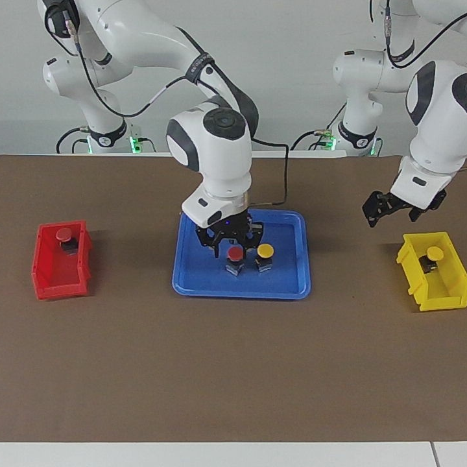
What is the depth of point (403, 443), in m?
0.782
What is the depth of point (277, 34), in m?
1.566
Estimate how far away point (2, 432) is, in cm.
78.2
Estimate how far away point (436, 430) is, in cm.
79.6
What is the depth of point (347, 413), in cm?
81.4
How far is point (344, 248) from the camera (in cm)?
105.1
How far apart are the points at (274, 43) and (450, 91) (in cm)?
119.8
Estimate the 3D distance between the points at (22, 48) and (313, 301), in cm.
149.9
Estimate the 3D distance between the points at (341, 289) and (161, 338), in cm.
44.7
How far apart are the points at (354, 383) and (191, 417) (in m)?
0.351
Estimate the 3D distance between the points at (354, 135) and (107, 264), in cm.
86.8
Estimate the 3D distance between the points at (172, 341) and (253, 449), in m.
0.278
